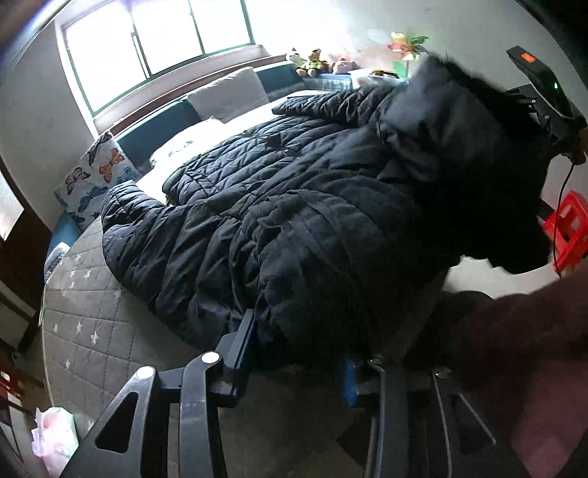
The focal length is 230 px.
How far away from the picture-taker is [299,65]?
5.152 feet

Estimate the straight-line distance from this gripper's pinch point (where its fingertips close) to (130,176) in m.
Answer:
1.627

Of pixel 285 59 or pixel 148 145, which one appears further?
pixel 285 59

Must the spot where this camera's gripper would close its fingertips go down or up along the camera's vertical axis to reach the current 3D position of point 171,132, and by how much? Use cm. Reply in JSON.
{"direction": "up", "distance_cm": 89.7}

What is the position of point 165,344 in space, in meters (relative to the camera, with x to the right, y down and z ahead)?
(-0.145, 0.103, 0.210)

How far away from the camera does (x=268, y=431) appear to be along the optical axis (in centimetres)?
15.1

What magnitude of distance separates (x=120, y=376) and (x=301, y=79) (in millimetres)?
2342

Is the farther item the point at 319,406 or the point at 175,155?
the point at 175,155

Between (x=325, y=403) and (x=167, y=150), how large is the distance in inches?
57.99

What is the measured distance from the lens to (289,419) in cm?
15.6

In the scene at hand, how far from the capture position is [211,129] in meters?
1.185

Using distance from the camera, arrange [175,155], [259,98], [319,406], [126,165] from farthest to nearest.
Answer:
[259,98] > [126,165] > [175,155] > [319,406]

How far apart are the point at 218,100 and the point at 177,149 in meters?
0.577

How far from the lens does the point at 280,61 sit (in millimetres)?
1657

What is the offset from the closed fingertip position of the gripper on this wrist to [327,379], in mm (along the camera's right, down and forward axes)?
(29, 76, 44)

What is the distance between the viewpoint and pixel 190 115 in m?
1.298

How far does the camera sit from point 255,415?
0.162m

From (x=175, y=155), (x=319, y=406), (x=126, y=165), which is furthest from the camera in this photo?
(x=126, y=165)

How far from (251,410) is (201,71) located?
2.469m

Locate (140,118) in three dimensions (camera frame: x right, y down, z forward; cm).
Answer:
(-116.6, -101.5, 119.3)

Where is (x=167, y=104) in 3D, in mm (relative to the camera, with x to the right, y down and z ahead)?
(-978, -1145, 1260)

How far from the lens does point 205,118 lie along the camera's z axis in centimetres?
134.4

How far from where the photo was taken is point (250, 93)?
1.421m

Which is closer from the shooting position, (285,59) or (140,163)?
(140,163)

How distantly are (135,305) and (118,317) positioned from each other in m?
0.040

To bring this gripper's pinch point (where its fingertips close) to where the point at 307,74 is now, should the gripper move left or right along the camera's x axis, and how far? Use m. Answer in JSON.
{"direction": "right", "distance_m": 0.118}

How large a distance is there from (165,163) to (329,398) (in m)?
0.663
